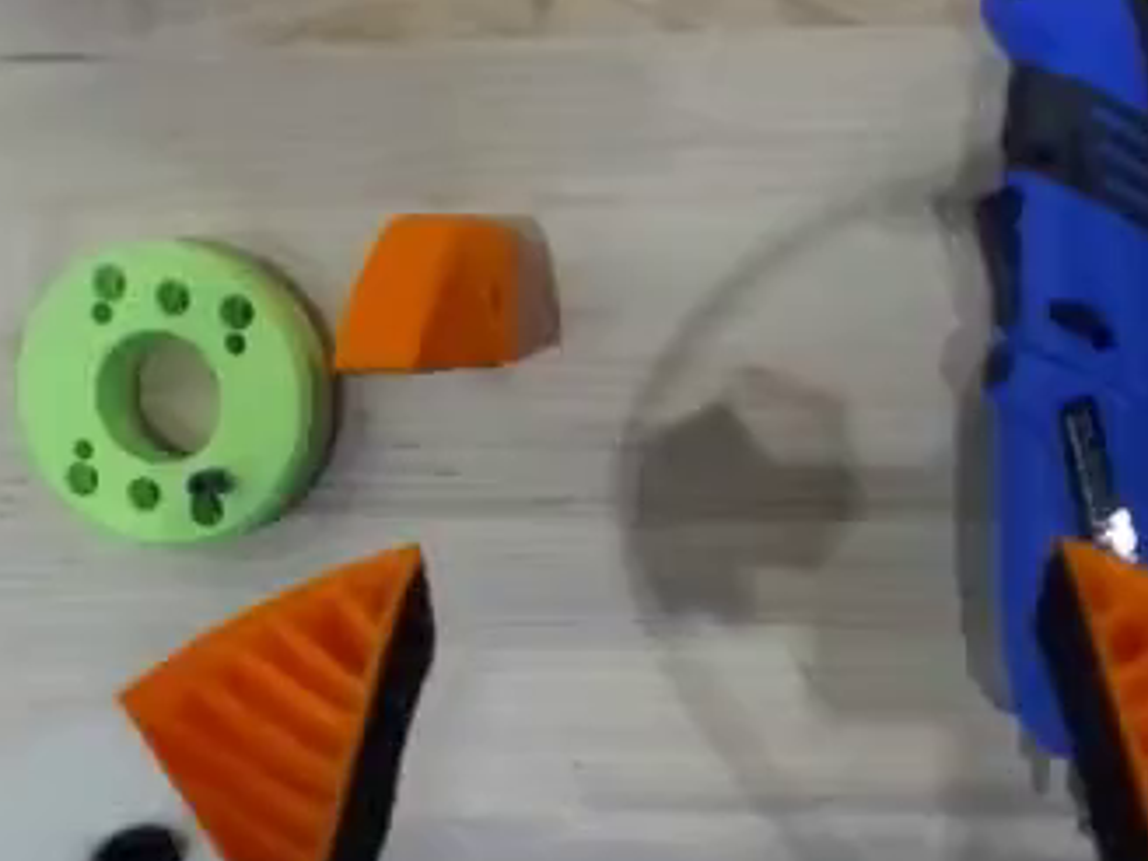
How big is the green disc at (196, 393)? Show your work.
Real size ≈ 9.1 cm
Opposite edges: (19, 393), (334, 393)
Size in the image = 334 − 19 = 315 px
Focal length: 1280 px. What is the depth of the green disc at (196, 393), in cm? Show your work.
Distance = focal length × real size ÷ size in the image = 1280 × 9.1 ÷ 315 = 37.0 cm
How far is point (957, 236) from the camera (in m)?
0.36
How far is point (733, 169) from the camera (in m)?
0.36
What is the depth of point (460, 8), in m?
0.36
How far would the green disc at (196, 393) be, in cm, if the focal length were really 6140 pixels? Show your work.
Distance = focal length × real size ÷ size in the image = 6140 × 9.1 ÷ 315 = 177.4 cm
